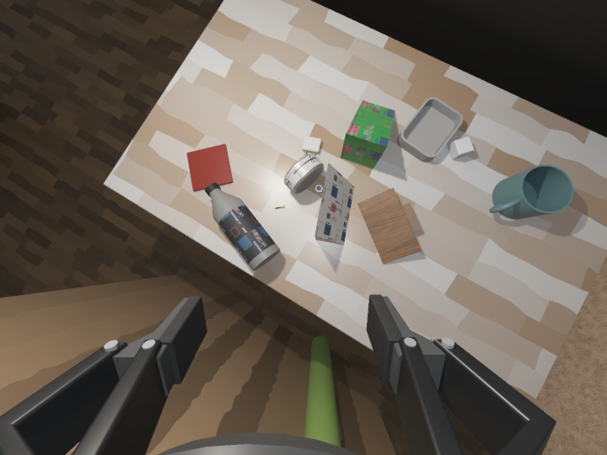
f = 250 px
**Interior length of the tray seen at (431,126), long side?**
About 0.11m.

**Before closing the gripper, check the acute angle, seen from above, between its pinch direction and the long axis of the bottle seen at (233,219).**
About 52 degrees.

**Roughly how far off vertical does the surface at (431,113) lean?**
About 89 degrees.

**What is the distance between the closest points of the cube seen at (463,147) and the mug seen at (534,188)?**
About 0.09m.

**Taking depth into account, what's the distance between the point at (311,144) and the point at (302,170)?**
About 0.11m.

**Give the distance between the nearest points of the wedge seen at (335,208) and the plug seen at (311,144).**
About 0.06m.

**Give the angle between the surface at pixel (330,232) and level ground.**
About 62 degrees.

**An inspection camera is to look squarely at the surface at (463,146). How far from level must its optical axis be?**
About 90 degrees.

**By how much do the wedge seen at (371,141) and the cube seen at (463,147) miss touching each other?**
About 0.13m.

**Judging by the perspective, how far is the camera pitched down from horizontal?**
About 83 degrees.

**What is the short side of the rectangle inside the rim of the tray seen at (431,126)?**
About 0.08m.

